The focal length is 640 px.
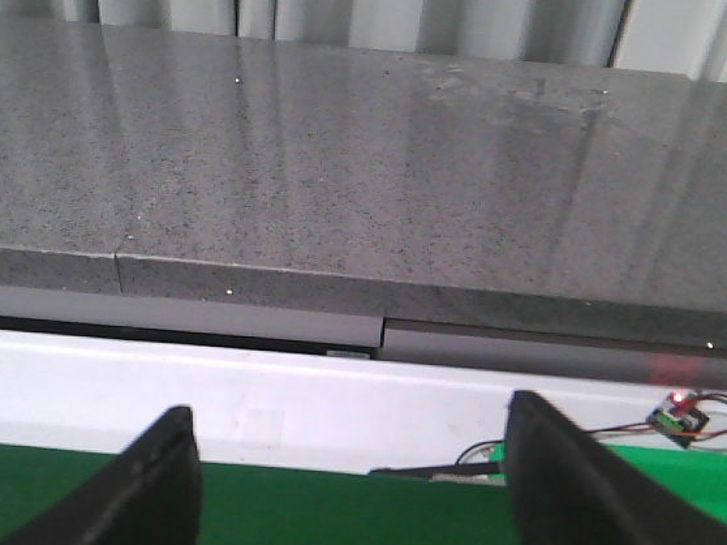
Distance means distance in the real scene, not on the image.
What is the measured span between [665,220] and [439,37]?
0.525 m

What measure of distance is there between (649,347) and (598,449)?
1.654 ft

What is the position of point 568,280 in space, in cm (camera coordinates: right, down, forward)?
(16.9, 0.7, 53.0)

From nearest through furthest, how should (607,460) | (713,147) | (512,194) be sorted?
1. (607,460)
2. (512,194)
3. (713,147)

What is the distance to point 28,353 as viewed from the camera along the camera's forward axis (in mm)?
545

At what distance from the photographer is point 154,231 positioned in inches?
21.59

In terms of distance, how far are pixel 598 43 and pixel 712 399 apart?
2.112 ft

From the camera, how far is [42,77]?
0.839 metres

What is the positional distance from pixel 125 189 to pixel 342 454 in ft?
1.064

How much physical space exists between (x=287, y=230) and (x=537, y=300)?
222mm

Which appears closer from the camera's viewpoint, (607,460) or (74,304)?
(607,460)

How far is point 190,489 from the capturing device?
0.106 metres

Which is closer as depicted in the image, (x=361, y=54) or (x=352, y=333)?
(x=352, y=333)

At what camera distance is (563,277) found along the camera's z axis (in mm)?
533

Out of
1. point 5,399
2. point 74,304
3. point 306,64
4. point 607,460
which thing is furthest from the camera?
point 306,64

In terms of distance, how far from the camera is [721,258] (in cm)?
57.4

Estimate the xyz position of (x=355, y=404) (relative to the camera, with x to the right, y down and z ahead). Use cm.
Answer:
(-0.7, 10.9, 52.4)

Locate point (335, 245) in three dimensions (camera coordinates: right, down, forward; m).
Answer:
(-0.024, -0.023, 0.550)

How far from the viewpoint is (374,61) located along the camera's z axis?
0.988 metres

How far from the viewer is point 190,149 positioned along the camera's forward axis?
0.689 metres

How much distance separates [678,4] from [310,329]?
29.90 inches

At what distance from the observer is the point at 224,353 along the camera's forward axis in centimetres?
56.6
